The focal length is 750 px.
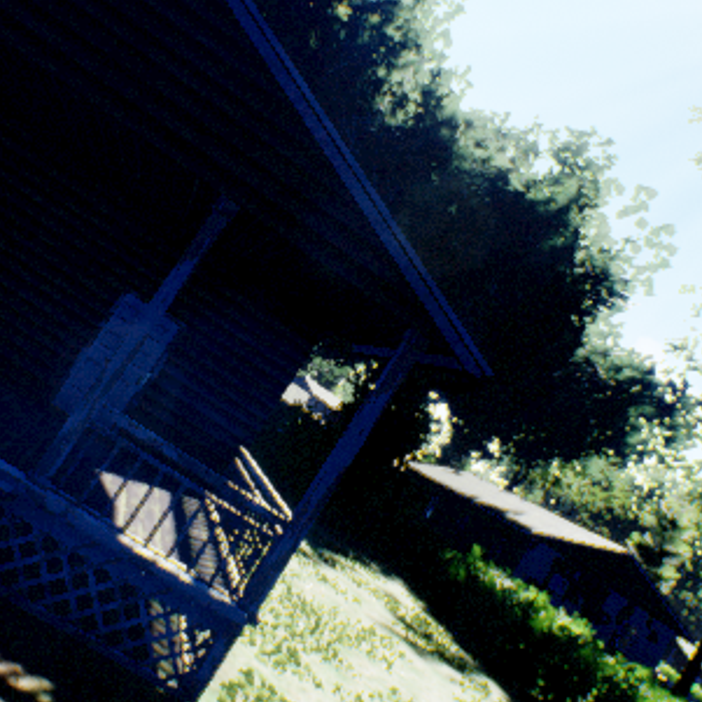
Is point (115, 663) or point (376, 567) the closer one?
point (115, 663)

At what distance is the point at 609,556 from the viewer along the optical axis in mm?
42846

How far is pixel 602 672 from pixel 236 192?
1911 cm

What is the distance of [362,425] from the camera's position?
8.06 metres

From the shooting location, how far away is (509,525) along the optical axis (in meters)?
44.2

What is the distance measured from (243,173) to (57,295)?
18.6 feet

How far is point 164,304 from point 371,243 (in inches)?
90.1

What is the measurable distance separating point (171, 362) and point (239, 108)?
19.1 ft

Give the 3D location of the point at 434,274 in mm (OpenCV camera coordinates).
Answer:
(4974, -4865, 45376)

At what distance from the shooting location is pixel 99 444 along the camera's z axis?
37.3 ft

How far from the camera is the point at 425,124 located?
132ft

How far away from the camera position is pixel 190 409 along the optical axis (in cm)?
1248

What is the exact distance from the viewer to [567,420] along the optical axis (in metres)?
46.1

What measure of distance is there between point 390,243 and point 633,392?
38560 mm

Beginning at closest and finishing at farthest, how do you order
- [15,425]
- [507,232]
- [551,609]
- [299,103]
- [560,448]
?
1. [299,103]
2. [15,425]
3. [551,609]
4. [507,232]
5. [560,448]

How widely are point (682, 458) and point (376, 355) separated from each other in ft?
132

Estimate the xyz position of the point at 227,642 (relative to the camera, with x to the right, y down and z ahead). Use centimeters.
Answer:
(-128, 293, 778)

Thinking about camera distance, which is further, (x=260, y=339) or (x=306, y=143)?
(x=260, y=339)

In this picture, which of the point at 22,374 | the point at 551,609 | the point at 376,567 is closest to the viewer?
the point at 22,374

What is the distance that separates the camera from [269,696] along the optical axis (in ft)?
30.5

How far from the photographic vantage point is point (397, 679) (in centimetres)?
1432

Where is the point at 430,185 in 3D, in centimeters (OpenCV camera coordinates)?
(438, -951, 4183)

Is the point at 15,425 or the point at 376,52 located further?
the point at 376,52
